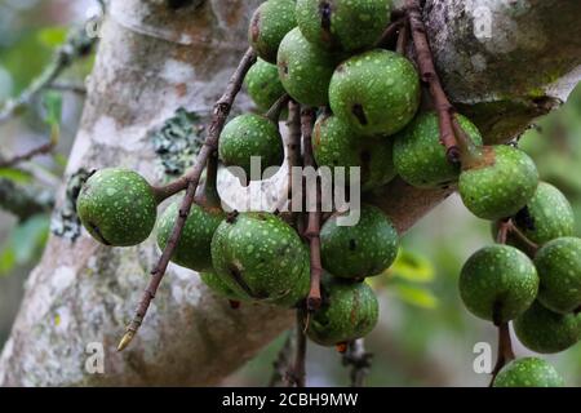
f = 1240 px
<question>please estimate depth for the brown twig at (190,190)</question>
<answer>The brown twig at (190,190) sits about 15.0 in away.</answer>
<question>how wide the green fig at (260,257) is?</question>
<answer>I'd say 1.3 in.</answer>
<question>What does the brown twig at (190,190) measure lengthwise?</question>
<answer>Estimated 4.1 in.</answer>
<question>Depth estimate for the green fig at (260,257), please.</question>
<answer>It's 14.9 in away.</answer>
